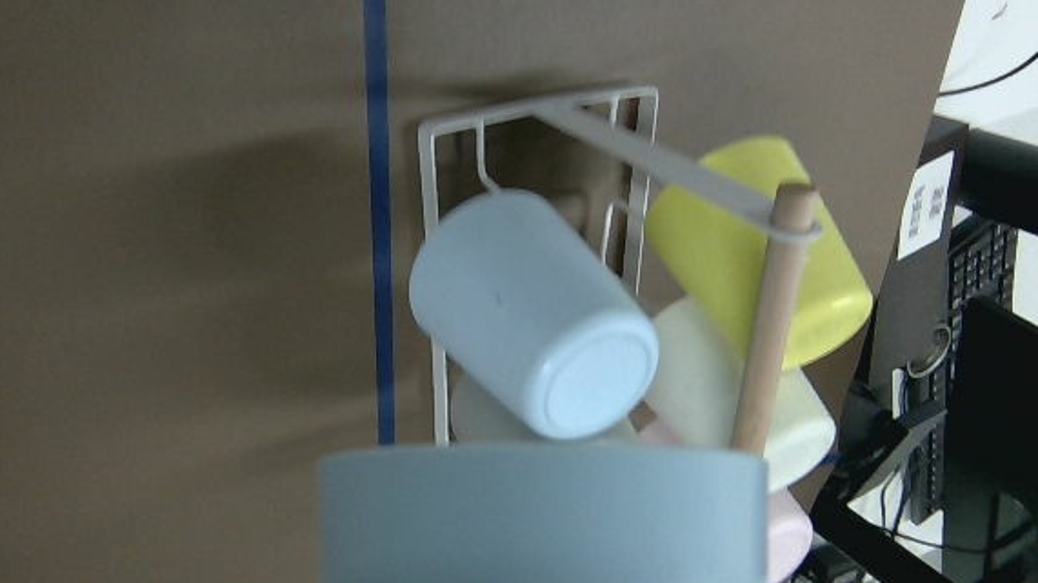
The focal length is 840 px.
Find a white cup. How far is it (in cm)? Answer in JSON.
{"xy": [511, 291], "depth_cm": 31.0}
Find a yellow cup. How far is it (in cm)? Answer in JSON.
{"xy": [708, 249], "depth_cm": 35.8}
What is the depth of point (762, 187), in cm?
35.1
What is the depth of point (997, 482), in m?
0.708
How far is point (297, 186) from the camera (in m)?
0.380
